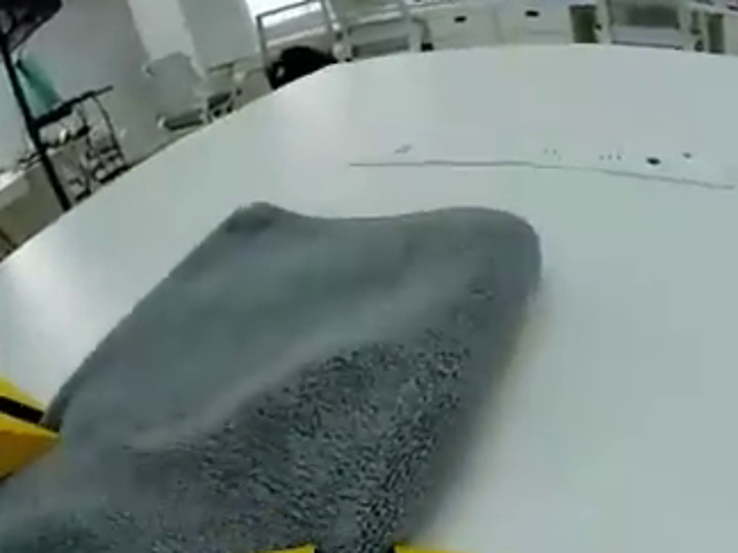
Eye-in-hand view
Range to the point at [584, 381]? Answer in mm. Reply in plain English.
Somewhere near 158 mm.
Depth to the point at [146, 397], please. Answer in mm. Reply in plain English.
The depth is 179 mm.
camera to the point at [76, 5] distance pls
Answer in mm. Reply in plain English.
Maybe 3684 mm.
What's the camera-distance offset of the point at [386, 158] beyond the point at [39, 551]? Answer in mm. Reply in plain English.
Roughly 279 mm.
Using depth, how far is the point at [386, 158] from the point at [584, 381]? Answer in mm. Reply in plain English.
I get 280 mm.
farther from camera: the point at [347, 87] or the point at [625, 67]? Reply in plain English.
The point at [347, 87] is the more distant one.
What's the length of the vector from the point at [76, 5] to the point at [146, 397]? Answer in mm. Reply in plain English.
That's roughly 5332 mm.
